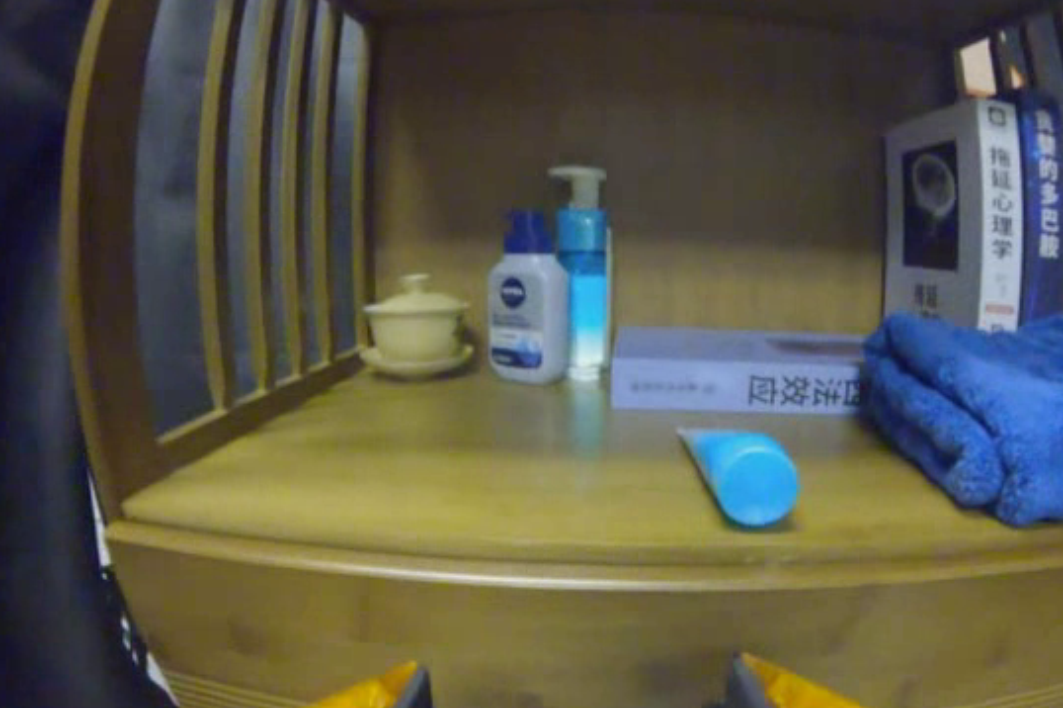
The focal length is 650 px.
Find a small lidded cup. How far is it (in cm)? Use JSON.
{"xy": [415, 327], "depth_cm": 45.7}
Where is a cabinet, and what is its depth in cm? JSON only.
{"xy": [654, 643], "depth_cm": 21.6}
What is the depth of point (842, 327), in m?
0.559
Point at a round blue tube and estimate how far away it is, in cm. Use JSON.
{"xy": [741, 473], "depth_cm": 22.6}
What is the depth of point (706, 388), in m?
0.397
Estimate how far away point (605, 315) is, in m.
0.495
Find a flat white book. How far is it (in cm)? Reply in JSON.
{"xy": [734, 372], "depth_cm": 39.4}
